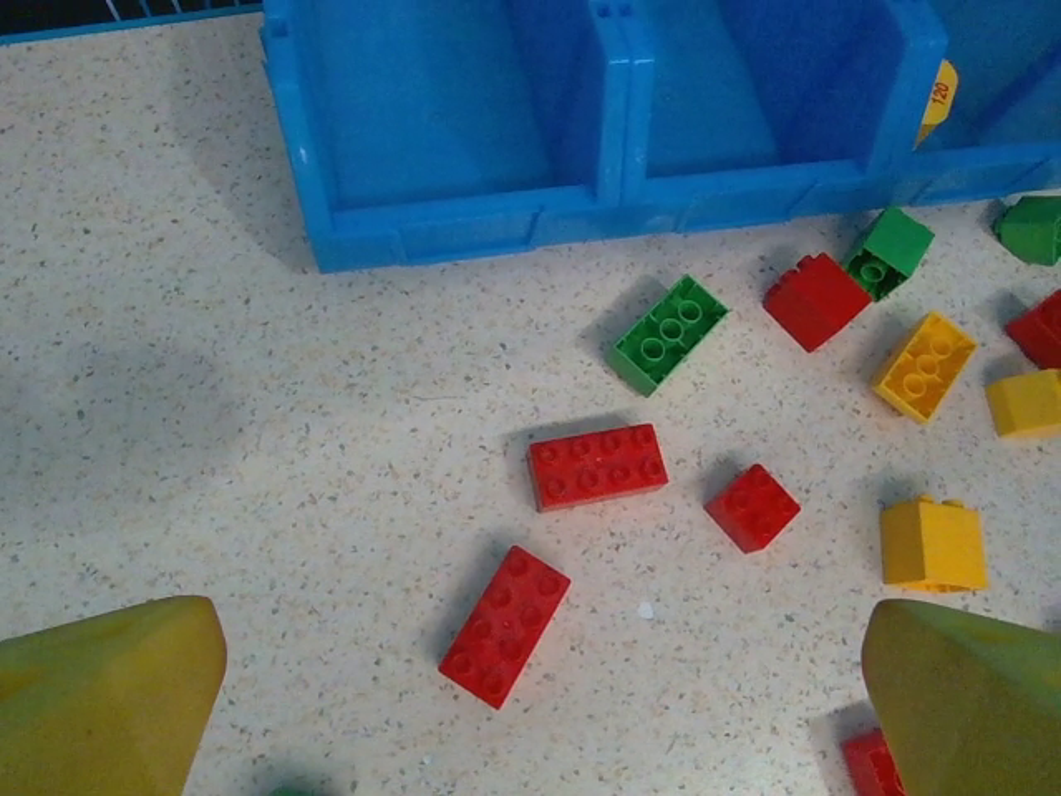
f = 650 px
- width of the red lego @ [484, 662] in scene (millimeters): 31
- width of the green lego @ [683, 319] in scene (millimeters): 31
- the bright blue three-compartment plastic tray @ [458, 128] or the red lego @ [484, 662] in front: red lego
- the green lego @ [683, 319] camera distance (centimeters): 34.4
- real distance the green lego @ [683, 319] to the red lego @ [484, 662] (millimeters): 197
